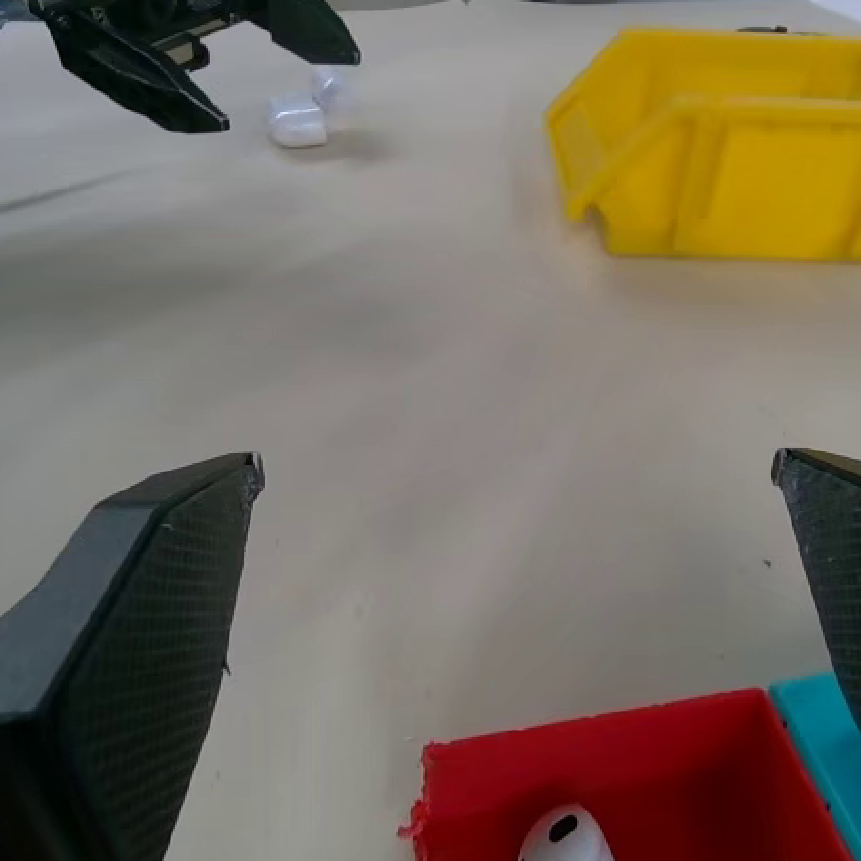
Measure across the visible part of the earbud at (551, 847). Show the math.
True span ≈ 1.7 cm
Opposite edges: (520, 847), (608, 847)
Span in pixels = 608 − 520 = 88 px
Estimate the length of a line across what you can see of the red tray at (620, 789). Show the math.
True span ≈ 7.2 cm
Opposite edges: (423, 789), (814, 789)
Span in pixels = 814 − 423 = 391 px
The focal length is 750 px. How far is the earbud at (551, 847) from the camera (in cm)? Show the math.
Depth = focal length × true span ÷ span in pixels = 750 × 1.7 ÷ 88 = 14.5 cm
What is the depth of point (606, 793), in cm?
15.8
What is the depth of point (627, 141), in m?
0.31
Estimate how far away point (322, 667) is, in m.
0.19
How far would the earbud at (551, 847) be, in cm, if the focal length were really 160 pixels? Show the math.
Depth = focal length × true span ÷ span in pixels = 160 × 1.7 ÷ 88 = 3.1 cm
